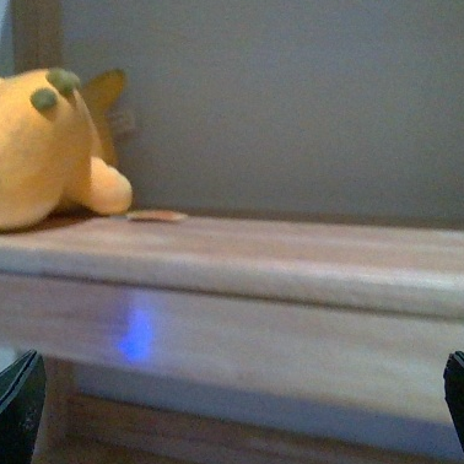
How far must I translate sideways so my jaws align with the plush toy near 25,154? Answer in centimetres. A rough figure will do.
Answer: Maybe 14 cm left.
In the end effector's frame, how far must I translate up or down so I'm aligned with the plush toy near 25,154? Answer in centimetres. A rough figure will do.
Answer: It's 4 cm down.
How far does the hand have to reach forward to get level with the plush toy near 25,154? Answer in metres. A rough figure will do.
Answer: Approximately 0.28 m.
